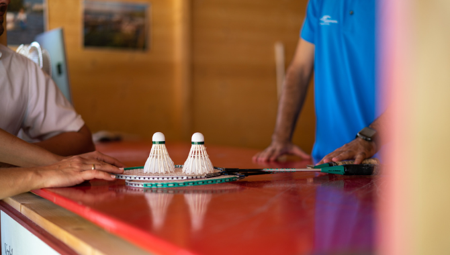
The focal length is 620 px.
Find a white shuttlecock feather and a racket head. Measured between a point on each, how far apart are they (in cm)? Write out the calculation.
White shuttlecock feather: at (198, 158), depth: about 128.3 cm
Racket head: at (180, 182), depth: about 122.2 cm
Difference in the image plane: about 5.7 cm
Depth difference = 128.3 - 122.2 = 6.1 cm
Total distance = sqrt(difference in the image plane^2 + depth difference^2) = sqrt(5.7^2 + 6.1^2) = 8.3 cm
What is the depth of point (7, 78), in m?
1.718
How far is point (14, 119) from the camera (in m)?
1.756
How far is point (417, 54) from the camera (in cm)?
66.8
